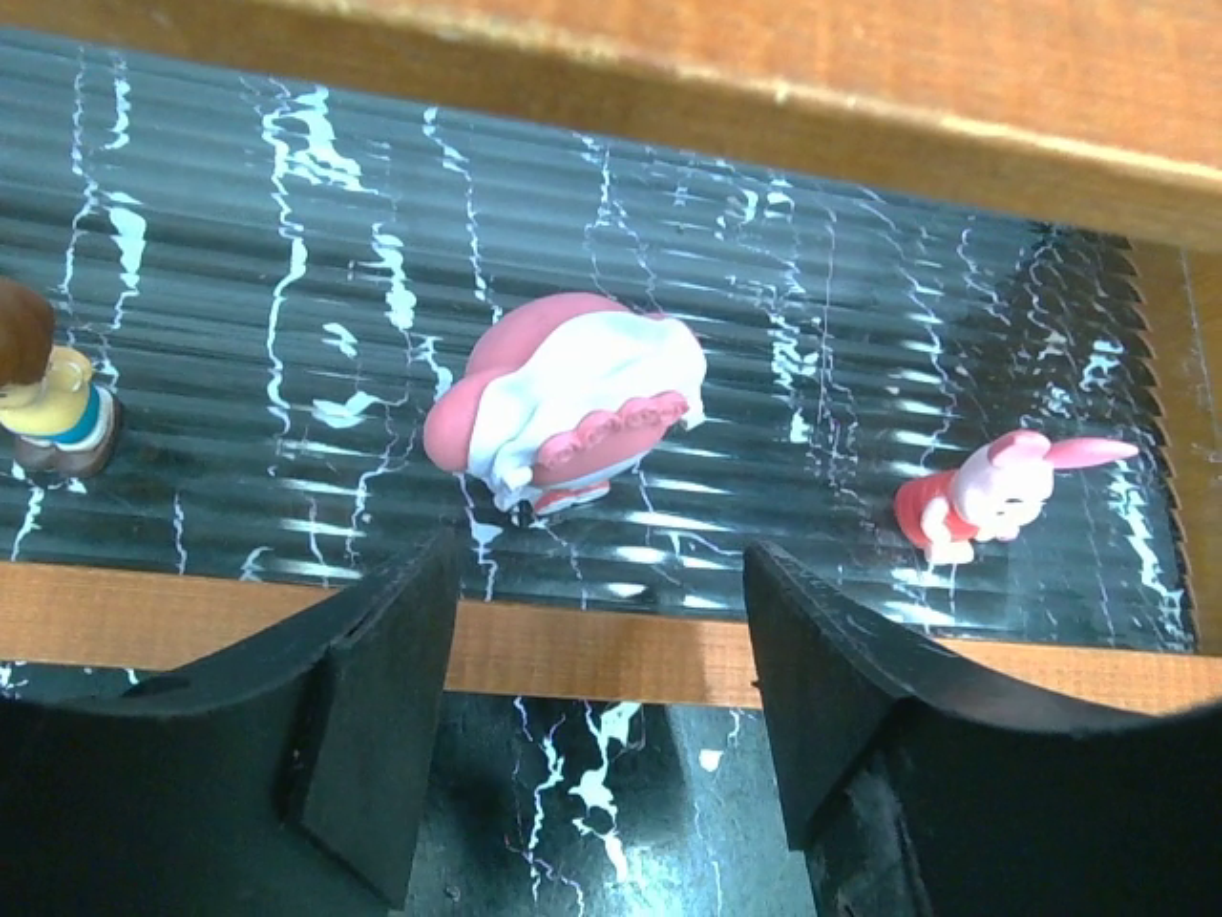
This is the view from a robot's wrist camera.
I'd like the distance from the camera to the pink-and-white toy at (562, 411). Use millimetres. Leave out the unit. 132
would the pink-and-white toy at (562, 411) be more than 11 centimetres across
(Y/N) N.
